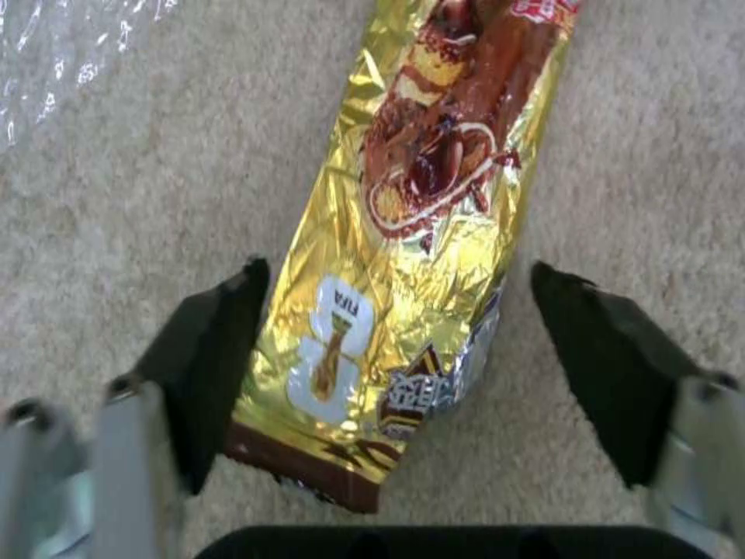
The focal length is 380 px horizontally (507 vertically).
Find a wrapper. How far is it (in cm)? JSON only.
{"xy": [403, 256], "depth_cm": 11.6}
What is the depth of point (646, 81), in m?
0.144
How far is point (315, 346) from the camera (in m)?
0.113
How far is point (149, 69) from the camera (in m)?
0.148
